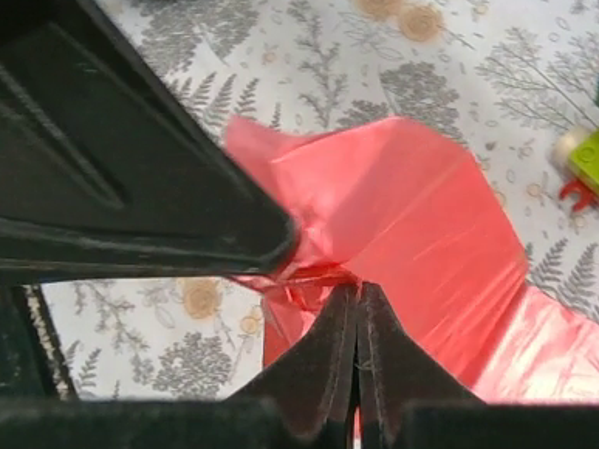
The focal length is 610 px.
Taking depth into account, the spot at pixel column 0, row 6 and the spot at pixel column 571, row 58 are 35.6 cm apart.
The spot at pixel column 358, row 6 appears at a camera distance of 44.7 cm.
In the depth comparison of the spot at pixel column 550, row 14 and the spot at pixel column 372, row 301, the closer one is the spot at pixel column 372, row 301.
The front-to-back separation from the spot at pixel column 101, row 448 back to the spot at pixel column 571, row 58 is 34.9 cm.
